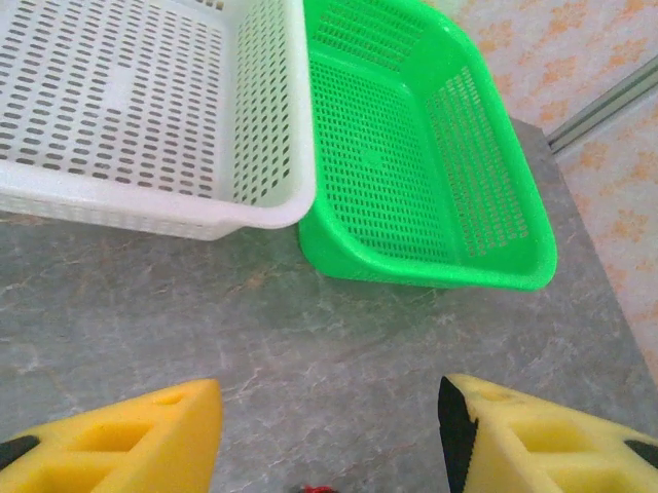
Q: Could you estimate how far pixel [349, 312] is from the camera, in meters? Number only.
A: 0.364
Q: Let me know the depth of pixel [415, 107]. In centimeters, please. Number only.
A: 55.0
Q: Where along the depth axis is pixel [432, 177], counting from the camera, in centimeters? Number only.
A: 50.1
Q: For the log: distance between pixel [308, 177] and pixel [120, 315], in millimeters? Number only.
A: 161
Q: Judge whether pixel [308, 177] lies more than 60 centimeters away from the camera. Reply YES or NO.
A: NO
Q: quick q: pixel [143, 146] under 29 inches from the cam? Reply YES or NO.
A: YES
